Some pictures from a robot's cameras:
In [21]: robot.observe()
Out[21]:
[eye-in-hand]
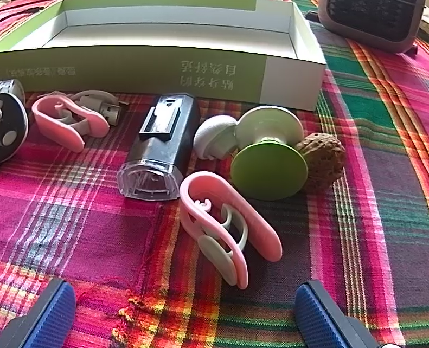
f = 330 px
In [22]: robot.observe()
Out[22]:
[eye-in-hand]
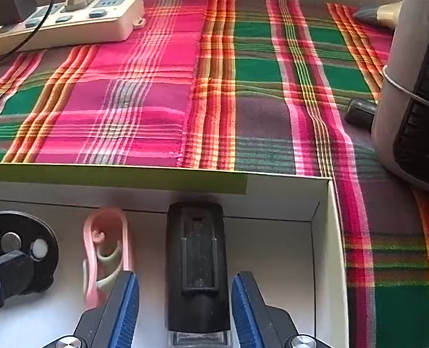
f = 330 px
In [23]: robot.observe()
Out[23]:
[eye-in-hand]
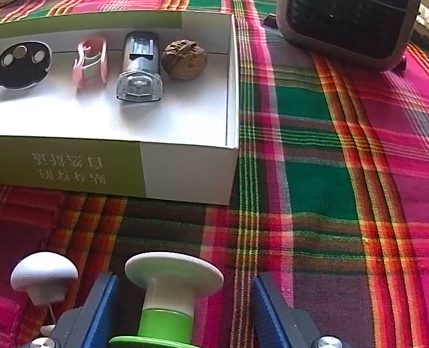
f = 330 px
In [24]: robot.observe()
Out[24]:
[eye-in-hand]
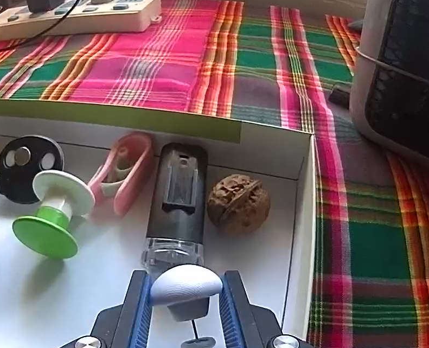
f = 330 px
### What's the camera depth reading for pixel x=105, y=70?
around 11.0 inches

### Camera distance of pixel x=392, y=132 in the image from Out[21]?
around 8.2 inches

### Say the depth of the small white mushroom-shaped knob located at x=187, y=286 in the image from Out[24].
around 4.1 inches

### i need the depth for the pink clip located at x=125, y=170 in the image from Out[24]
around 6.9 inches

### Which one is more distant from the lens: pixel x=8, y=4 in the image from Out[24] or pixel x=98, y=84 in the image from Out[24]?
pixel x=8, y=4 in the image from Out[24]

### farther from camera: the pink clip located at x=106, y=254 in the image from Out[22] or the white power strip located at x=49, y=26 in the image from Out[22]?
the white power strip

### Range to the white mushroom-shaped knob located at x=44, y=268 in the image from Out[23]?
around 4.0 inches

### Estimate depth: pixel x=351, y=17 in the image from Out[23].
around 9.0 inches

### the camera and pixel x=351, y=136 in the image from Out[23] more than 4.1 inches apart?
yes

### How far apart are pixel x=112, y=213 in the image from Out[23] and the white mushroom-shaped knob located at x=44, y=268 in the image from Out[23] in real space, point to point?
around 1.9 inches

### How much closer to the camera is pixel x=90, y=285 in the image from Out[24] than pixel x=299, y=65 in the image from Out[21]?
1.9 inches

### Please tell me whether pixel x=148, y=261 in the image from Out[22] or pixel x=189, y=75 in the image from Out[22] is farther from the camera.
pixel x=189, y=75 in the image from Out[22]

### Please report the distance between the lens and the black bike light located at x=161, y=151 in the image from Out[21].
around 5.7 inches

